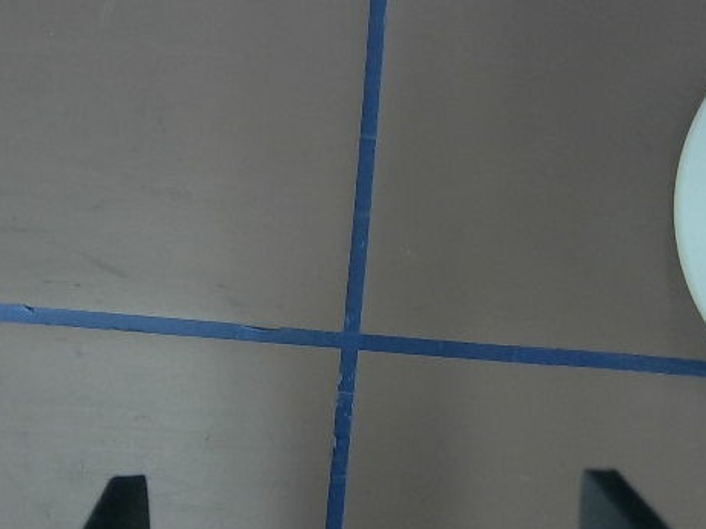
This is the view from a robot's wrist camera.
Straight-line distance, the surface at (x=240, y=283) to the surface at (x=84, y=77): 15.2 cm.
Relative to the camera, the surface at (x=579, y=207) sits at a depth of 43.0 cm.
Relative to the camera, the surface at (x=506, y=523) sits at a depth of 43.6 cm.
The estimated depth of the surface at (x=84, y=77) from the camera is 40.1 cm.
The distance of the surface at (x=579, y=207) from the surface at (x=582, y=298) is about 5.5 cm.
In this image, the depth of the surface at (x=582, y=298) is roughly 43.3 cm.
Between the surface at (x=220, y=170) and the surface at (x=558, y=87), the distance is 20.7 cm.
